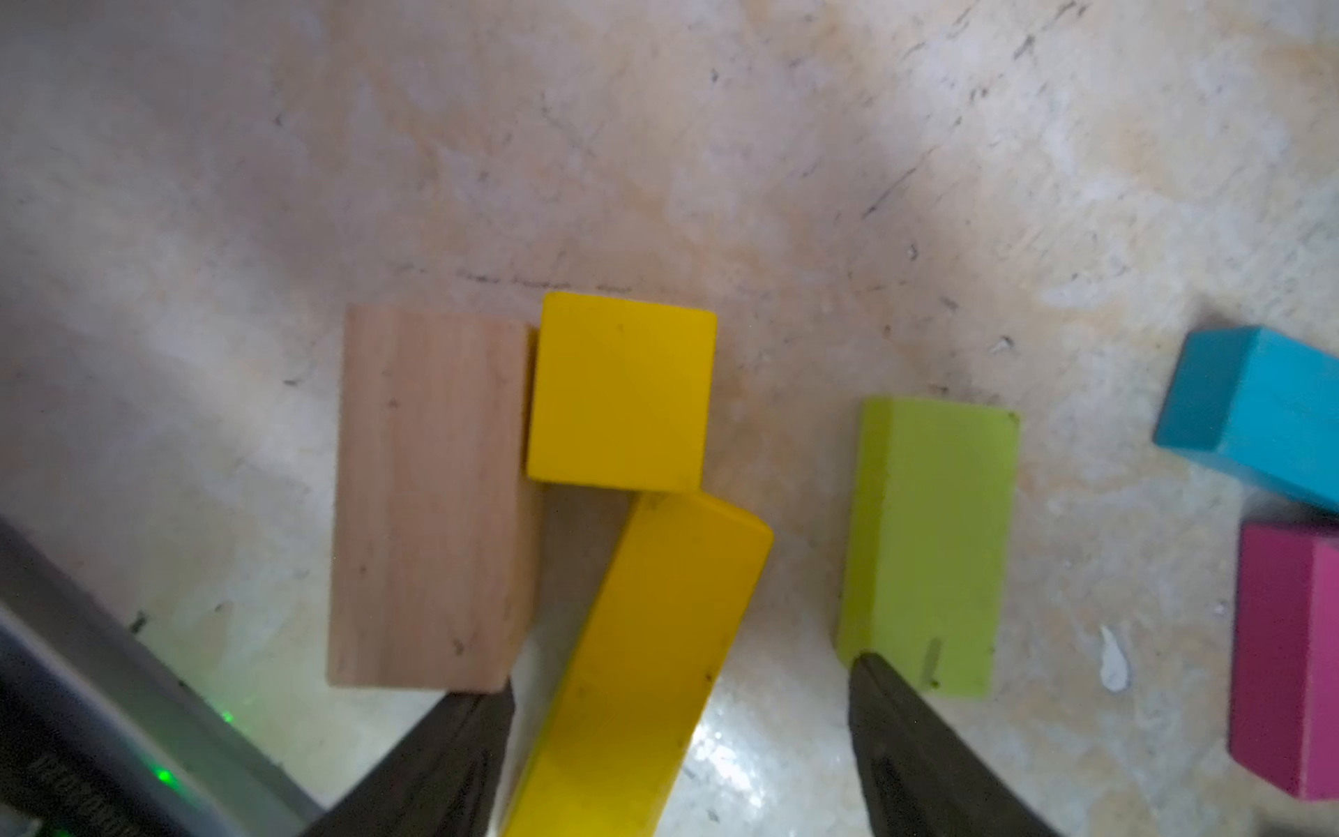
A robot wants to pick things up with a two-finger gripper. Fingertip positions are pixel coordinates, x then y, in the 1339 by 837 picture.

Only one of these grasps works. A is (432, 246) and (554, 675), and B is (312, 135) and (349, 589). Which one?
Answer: A

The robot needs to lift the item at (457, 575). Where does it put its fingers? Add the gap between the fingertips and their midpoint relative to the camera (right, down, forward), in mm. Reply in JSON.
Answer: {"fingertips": [[383, 271], [614, 551]], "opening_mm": 72, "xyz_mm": [-36, 0, 99]}

